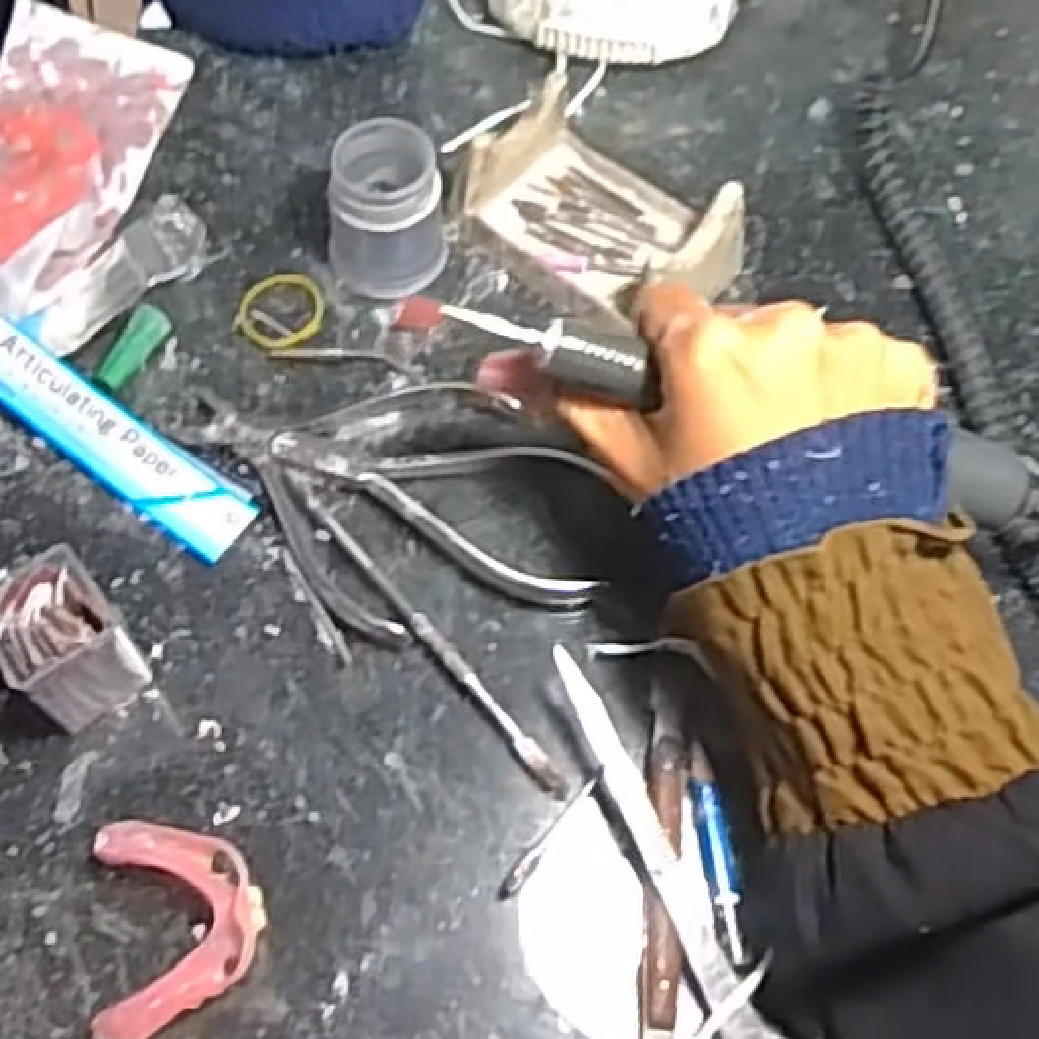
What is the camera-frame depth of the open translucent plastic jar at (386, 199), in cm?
44.2
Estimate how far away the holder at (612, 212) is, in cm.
44.8
